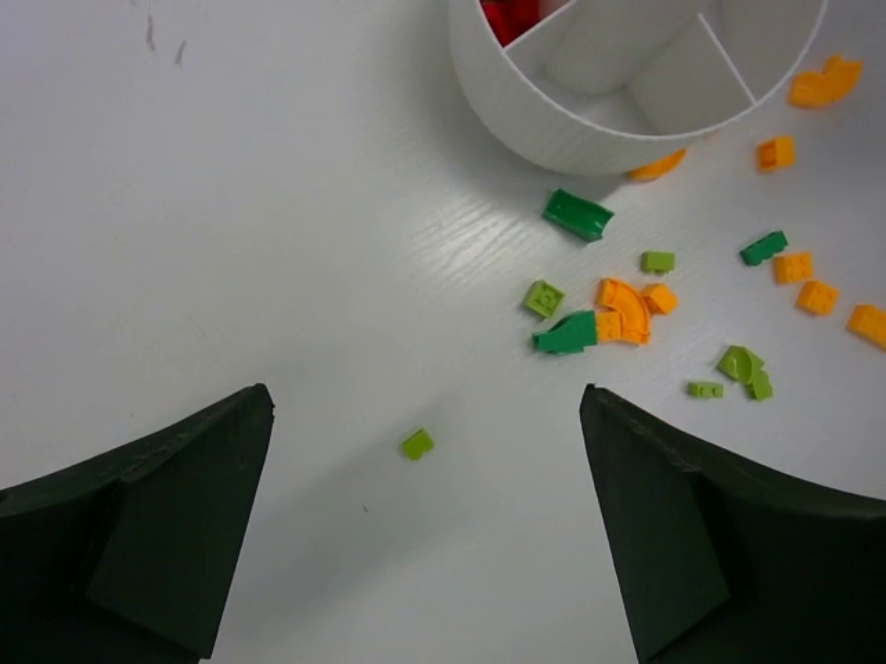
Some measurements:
Would it be false to say the orange lego located at (820, 296) is to the left of the light green lego located at (546, 298) from the camera's view? -> yes
If the orange lego located at (820, 296) shifted slightly left in the frame, would the horizontal distance between the orange lego located at (820, 296) and the light green lego located at (546, 298) shrink? -> yes
Would a gripper starting at the left edge of the image have less or more risk of hitting the round white plastic dish located at (613, 83) than one at the right edge? -> less
